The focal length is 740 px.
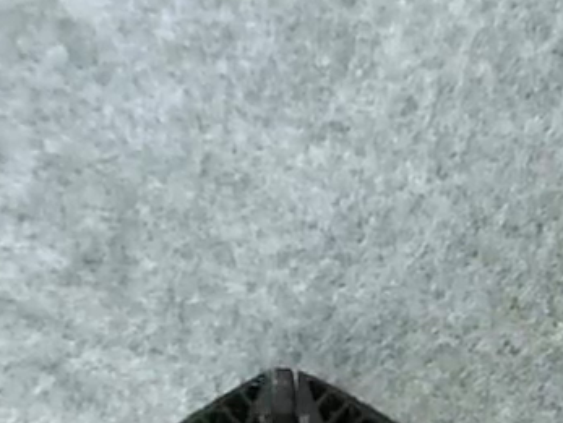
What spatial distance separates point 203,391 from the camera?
13.3cm

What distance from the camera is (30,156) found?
130 mm

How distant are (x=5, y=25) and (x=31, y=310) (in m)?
0.048

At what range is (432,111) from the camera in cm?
13.6

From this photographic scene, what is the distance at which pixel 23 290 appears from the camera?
13.0 centimetres

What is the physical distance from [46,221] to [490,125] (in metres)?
0.082

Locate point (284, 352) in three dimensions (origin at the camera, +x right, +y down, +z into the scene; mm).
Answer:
(1, 26, 135)

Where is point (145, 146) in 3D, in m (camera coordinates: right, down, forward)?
(-0.024, -0.011, 0.131)

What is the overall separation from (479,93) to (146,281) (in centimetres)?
7.0

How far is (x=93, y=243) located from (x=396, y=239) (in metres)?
0.054

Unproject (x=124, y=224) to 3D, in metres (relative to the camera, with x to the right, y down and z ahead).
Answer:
(-0.028, 0.002, 0.131)

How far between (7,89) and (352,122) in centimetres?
5.9

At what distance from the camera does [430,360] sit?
5.42 inches

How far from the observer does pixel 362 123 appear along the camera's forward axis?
13.5 centimetres

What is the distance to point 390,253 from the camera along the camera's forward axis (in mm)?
136

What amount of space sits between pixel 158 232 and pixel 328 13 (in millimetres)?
49

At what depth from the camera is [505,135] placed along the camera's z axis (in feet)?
0.452

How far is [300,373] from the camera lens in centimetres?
13.0
